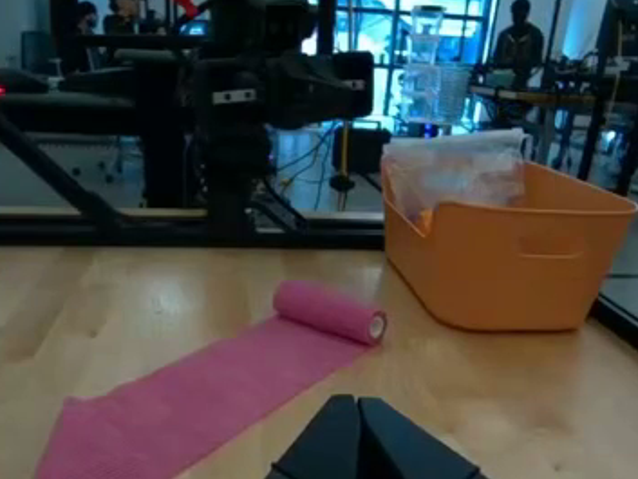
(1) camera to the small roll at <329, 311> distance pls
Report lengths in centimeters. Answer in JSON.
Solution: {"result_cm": 50.7}
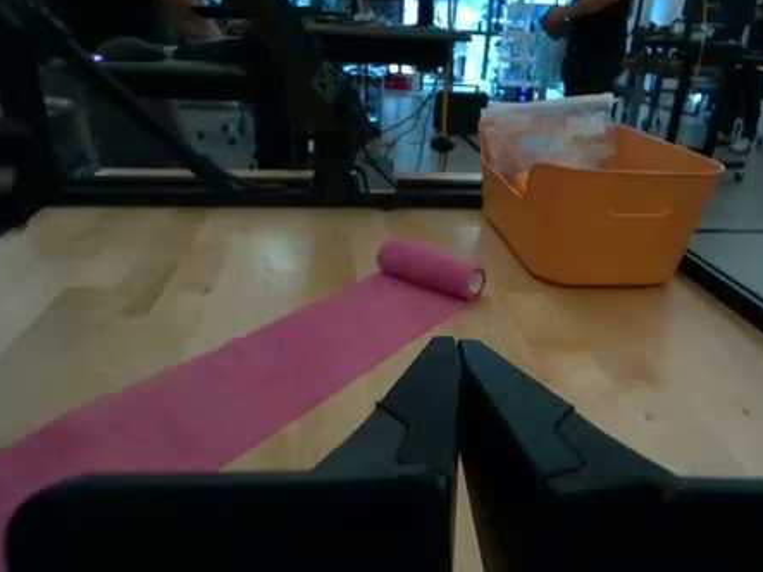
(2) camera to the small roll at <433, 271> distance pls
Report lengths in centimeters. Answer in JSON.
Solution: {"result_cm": 50.7}
